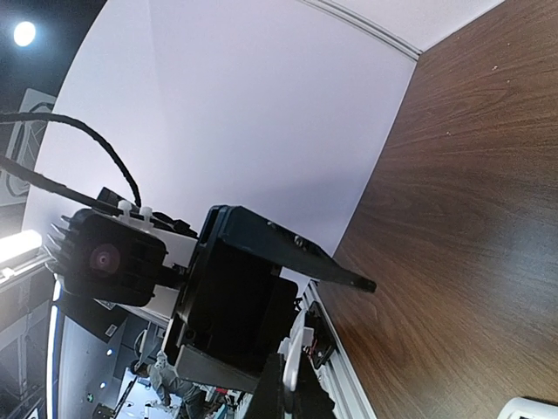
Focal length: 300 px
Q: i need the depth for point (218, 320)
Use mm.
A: 153 mm.
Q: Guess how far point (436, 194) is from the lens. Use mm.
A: 413 mm.
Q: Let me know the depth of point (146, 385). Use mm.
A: 3339 mm.
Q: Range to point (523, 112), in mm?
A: 269 mm.
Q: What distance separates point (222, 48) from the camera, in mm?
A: 712 mm.
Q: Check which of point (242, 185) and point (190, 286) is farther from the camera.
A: Point (242, 185).
